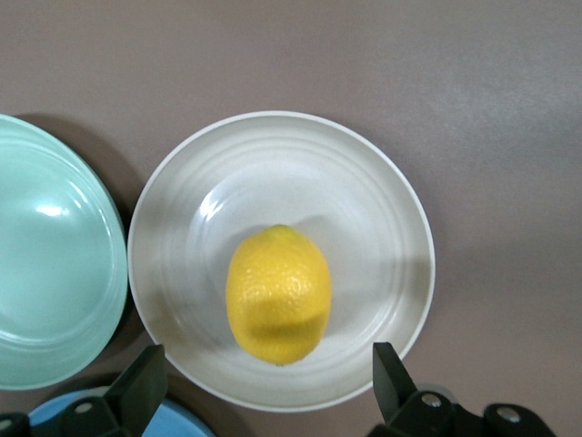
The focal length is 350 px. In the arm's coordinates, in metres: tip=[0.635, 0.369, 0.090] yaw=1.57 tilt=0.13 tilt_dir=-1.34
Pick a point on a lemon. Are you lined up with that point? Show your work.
Lemon: at (279, 293)
Spot straight below the gripper: (278, 326)
Error right in the image ≈ 0.001 m
Error up in the image ≈ 0.018 m
Image right, in the arm's axes = (cos(yaw), sin(yaw)) = (cos(1.57), sin(1.57)) = (0.001, 1.000)
Image up, in the arm's axes = (-sin(yaw), cos(yaw)) = (-1.000, 0.001)
Move = error right · image right + error up · image up = 0.001 · (0.001, 1.000) + 0.018 · (-1.000, 0.001) = (-0.018, 0.001) m
Goal = tip + move = (0.635, 0.369) + (-0.018, 0.001) = (0.617, 0.370) m
Distance to move = √((-0.018)² + 0.001²) = 0.018 m
Lined up (within 0.02 m)? 0.018 < 0.02, so yes
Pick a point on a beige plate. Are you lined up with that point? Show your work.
Beige plate: at (274, 127)
Spot straight below the gripper: (278, 326)
Error right in the image ≈ -0.009 m
Error up in the image ≈ 0.108 m
Image right, in the arm's axes = (cos(yaw), sin(yaw)) = (cos(1.57), sin(1.57)) = (0.001, 1.000)
Image up, in the arm's axes = (-sin(yaw), cos(yaw)) = (-1.000, 0.001)
Move = error right · image right + error up · image up = -0.009 · (0.001, 1.000) + 0.108 · (-1.000, 0.001) = (-0.108, -0.009) m
Goal = tip + move = (0.635, 0.369) + (-0.108, -0.009) = (0.527, 0.360) m
Distance to move = √((-0.108)² + (-0.009)²) = 0.108 m
Lined up (within 0.02 m)? 0.108 ≥ 0.02, so no
